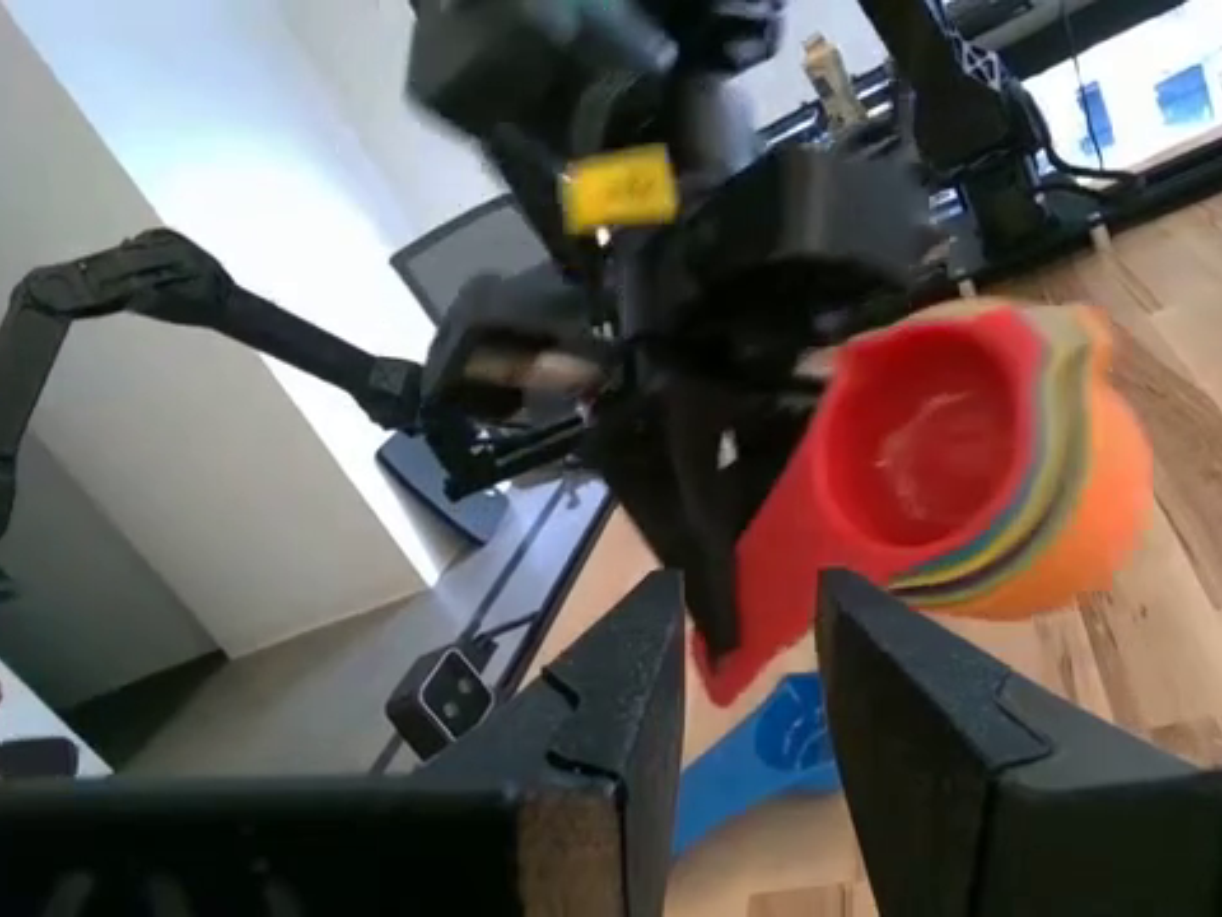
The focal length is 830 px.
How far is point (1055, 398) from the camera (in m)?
0.172
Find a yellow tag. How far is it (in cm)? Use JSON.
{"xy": [622, 182], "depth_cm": 26.5}
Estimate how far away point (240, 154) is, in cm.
303.5
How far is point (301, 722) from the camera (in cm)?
280.3
